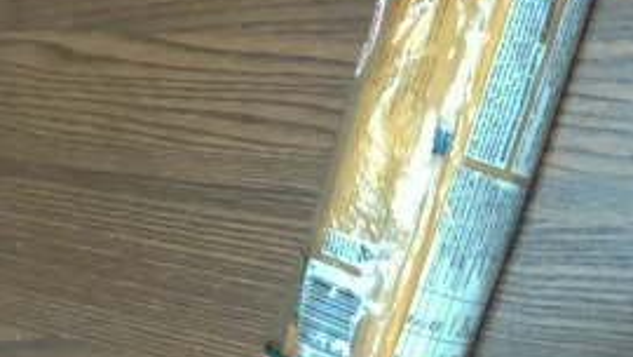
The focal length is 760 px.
Point column 455, row 327 is how far from the camera, in centimeters?
28.9 centimetres
Estimate the camera's range to point column 134, row 64. In centimeters, please.
39.8 centimetres
I want to know how far point column 348, row 19 is from point column 455, row 327. In centimeters, please.
14.8 centimetres
Tell me: point column 559, row 250 or point column 158, row 135, which is nearer the camera?
Point column 559, row 250
How far away from the viewer does point column 348, row 19 sit, in centimeters?
35.0 centimetres
I'd like the distance from the camera to point column 402, row 205. In centimeters, please.
28.3 centimetres
